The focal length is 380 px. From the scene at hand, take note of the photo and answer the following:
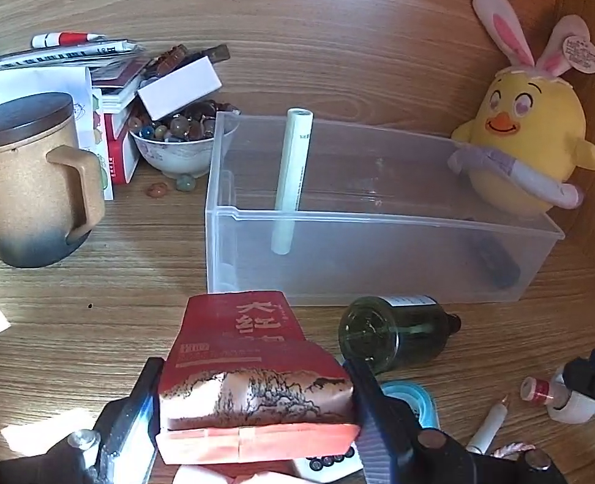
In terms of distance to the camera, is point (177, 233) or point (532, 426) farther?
point (177, 233)

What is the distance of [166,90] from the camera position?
311mm

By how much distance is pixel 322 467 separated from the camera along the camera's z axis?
0.14 metres

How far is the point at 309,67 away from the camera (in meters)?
0.40

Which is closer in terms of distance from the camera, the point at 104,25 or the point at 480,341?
the point at 480,341

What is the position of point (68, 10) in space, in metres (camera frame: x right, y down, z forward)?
(-0.237, -0.260, 0.294)

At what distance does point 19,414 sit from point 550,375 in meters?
0.35

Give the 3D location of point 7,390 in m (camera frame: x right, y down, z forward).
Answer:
(-0.166, 0.084, 0.156)

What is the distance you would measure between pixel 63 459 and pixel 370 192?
1.167 ft

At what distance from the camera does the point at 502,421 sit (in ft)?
0.59

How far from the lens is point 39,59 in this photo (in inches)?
9.21

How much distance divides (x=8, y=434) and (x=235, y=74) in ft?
1.28

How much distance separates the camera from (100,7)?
1.001ft

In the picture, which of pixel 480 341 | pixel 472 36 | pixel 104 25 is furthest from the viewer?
pixel 472 36

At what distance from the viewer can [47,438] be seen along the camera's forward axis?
142 millimetres

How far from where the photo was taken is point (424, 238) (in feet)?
0.72

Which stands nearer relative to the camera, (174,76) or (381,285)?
(381,285)

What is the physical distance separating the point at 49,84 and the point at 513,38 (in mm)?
490

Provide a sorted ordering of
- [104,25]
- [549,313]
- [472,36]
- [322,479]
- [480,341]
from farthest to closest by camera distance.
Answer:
[472,36] > [104,25] > [549,313] > [480,341] > [322,479]

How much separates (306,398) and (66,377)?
159mm

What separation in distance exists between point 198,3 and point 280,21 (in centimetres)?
9.0

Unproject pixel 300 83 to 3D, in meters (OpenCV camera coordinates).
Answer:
(0.006, -0.182, 0.405)

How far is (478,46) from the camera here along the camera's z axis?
1.312ft
